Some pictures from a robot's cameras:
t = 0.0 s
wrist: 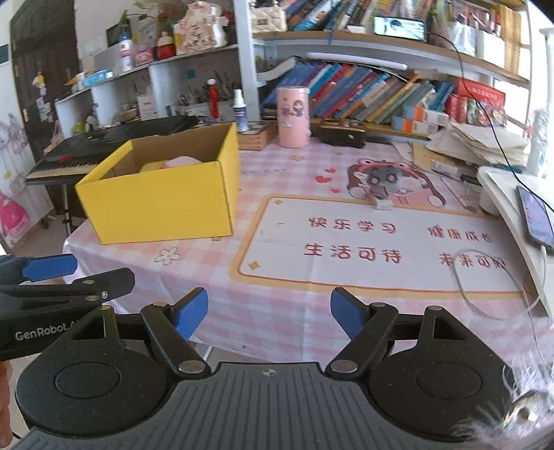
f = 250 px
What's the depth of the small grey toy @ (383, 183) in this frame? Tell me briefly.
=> Depth: 39 centimeters.
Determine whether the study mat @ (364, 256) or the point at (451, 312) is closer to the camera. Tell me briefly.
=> The point at (451, 312) is closer to the camera.
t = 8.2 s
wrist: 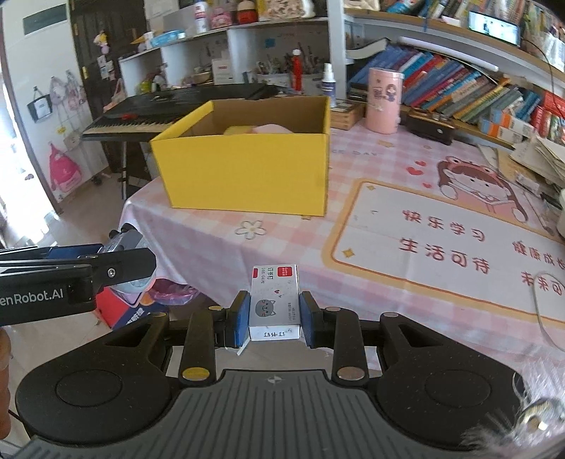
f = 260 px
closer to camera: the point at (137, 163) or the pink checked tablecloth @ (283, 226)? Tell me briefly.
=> The pink checked tablecloth @ (283, 226) is closest.
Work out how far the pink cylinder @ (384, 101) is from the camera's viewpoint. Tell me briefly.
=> Its depth is about 52 centimeters.
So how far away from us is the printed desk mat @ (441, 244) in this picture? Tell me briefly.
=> Estimated at 30 centimeters.
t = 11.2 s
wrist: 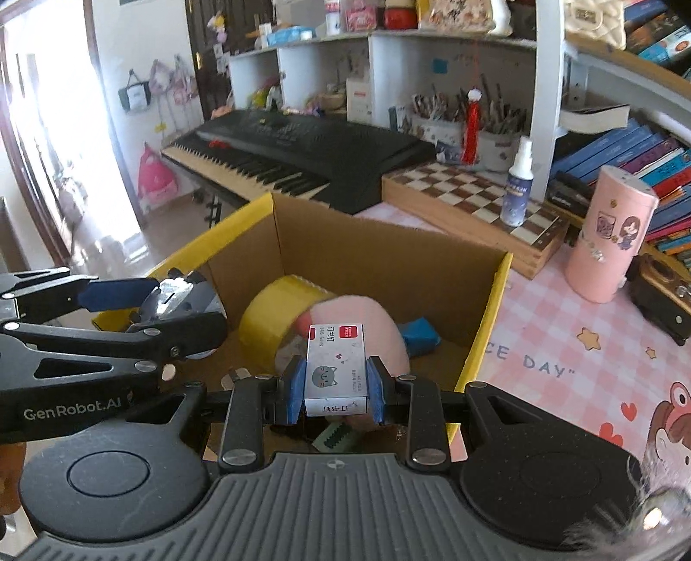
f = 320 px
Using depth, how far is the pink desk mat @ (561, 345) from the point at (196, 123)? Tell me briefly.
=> They're about 255 centimeters apart.
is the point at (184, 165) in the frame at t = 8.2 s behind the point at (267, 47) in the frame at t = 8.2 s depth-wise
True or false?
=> False
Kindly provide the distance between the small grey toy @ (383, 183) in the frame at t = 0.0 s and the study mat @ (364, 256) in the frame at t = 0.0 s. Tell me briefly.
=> Roughly 14 centimeters in a straight line.
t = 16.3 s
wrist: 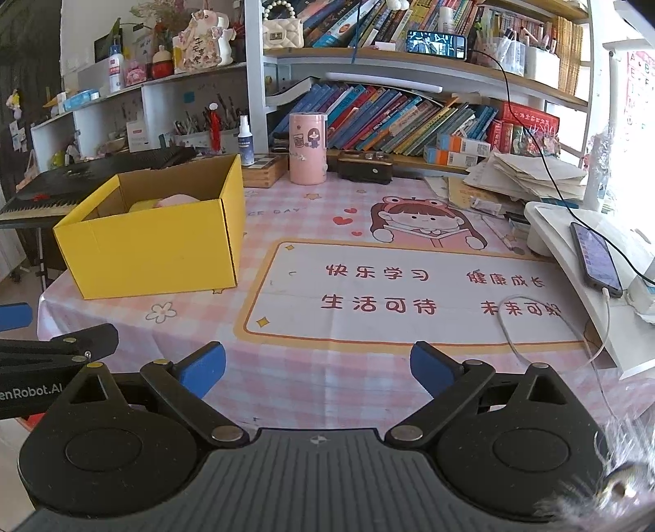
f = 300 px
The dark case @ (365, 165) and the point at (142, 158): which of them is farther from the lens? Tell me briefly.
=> The more distant is the point at (142, 158).
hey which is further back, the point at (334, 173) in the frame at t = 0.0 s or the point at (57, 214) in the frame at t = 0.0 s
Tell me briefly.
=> The point at (57, 214) in the frame at t = 0.0 s, it's more distant.
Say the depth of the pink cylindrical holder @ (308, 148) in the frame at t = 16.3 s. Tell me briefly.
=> Roughly 63 centimeters.
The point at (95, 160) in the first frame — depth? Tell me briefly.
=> Its depth is about 74 centimeters.
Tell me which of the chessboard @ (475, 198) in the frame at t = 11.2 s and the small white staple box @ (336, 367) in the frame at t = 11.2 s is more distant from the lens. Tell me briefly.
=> The chessboard, I'd say.
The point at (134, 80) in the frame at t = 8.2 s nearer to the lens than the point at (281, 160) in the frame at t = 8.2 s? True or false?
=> False
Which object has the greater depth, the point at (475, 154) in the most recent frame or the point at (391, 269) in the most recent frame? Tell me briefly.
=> The point at (475, 154) in the most recent frame is the farther one.
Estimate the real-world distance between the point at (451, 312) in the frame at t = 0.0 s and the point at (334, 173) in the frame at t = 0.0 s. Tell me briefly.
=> Close to 37 centimeters.
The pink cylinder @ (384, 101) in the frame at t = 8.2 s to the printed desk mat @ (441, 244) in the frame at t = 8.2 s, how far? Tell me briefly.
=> My estimate is 40 centimeters.
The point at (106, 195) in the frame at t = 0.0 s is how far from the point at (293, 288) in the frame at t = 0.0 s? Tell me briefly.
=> roughly 29 centimeters
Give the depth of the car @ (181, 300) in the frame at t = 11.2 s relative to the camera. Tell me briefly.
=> I'd estimate 15 centimeters.
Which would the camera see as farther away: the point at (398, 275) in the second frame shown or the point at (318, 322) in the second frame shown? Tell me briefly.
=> The more distant is the point at (398, 275) in the second frame shown.
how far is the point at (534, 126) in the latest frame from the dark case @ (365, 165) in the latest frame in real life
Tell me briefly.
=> Approximately 56 centimeters.
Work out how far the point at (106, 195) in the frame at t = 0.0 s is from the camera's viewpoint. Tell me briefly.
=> Its depth is about 32 centimeters.
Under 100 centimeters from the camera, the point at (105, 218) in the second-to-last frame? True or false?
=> False
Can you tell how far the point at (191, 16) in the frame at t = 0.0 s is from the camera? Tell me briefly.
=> Around 57 centimeters.
